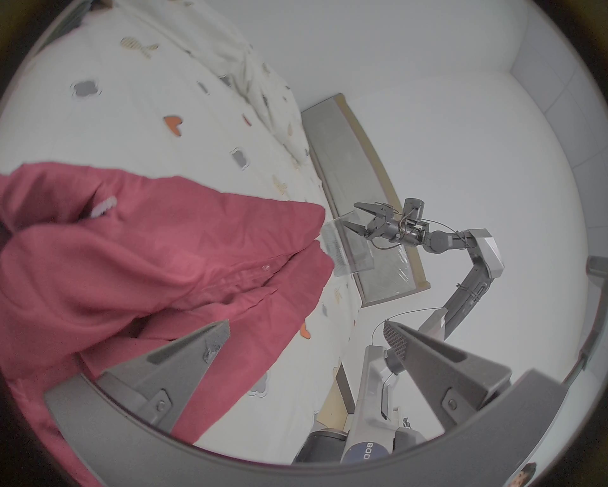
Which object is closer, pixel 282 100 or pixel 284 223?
pixel 284 223

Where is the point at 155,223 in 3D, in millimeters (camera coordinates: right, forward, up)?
(-127, 110, 17)

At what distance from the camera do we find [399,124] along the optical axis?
967 millimetres

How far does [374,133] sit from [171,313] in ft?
4.73

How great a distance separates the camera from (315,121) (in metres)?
1.08

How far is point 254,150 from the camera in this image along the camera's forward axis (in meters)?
0.35

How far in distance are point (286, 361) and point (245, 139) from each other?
0.45 metres

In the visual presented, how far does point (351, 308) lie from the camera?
67.8 centimetres

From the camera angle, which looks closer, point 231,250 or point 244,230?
point 231,250

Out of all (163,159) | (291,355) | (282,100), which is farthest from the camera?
(282,100)

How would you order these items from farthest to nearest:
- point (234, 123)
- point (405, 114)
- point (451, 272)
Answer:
1. point (405, 114)
2. point (451, 272)
3. point (234, 123)

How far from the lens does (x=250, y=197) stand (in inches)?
9.75

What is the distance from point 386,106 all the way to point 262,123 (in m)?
1.22

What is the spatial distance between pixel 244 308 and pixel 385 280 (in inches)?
36.37

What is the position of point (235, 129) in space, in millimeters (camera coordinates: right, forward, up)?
(-150, 300, 253)

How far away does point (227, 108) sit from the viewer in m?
0.29

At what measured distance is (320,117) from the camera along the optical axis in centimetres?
106.0

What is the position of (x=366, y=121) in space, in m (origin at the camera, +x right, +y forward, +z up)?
(0.496, 1.052, 0.962)

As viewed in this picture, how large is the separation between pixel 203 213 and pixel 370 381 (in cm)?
49.8

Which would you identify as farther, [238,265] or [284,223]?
[284,223]

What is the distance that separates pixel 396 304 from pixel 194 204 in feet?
3.45

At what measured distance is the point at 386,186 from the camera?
2.996 feet

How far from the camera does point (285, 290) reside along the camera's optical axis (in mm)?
237
